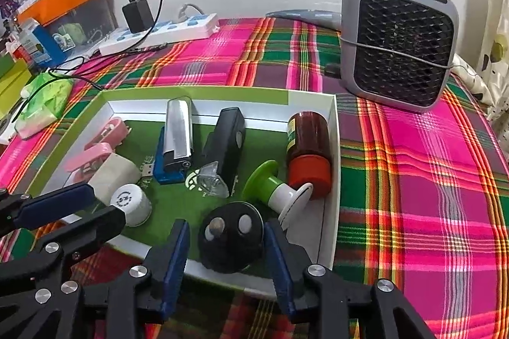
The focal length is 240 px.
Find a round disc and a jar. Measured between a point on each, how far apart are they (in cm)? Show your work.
Round disc: pixel (231, 242), depth ≈ 11.6 cm
Jar: pixel (309, 148), depth ≈ 13.9 cm
Offset in the image plane ≈ 7.0 cm
Depth offset = 13.9 - 11.6 = 2.3 cm
Total distance = √(offset in the image plane² + depth offset²) = √(7.0² + 2.3²) = 7.4 cm
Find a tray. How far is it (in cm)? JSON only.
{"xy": [335, 155], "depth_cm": 13.3}
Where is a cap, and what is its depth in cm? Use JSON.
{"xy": [131, 201], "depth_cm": 15.1}
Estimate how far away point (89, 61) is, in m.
0.43
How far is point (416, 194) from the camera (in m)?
0.13
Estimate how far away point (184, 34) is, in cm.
35.6
